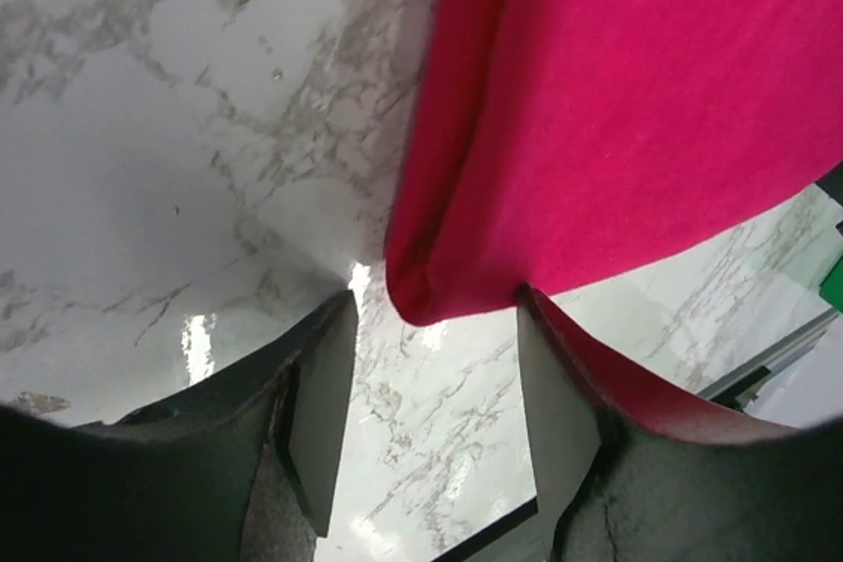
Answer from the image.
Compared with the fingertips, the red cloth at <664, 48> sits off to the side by 5.6 cm right.
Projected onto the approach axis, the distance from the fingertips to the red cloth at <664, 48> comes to 4.3 cm.
